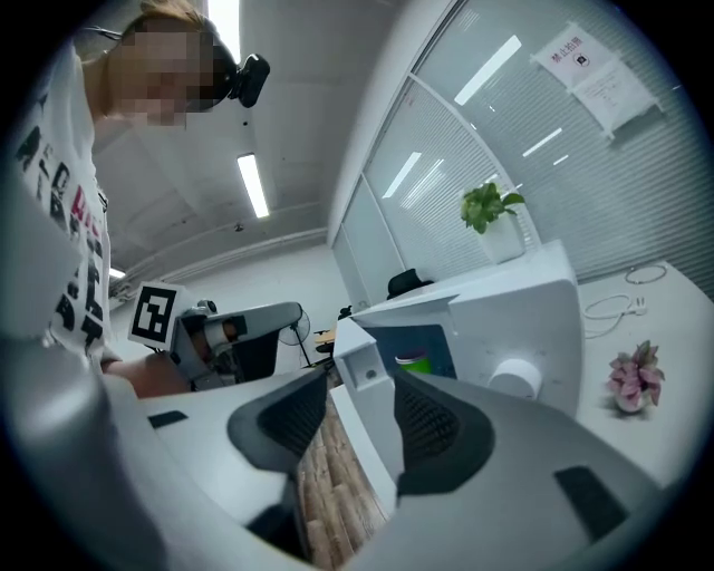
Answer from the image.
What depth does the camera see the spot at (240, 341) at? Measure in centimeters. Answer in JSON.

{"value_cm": 14.3}

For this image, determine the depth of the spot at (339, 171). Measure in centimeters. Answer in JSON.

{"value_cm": 212.9}

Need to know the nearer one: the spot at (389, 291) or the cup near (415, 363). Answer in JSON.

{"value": "cup near (415, 363)"}

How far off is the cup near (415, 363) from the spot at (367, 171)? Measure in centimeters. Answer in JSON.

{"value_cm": 191.8}

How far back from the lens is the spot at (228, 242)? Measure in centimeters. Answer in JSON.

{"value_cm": 315.1}

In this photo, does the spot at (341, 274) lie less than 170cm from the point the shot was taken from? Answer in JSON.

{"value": false}

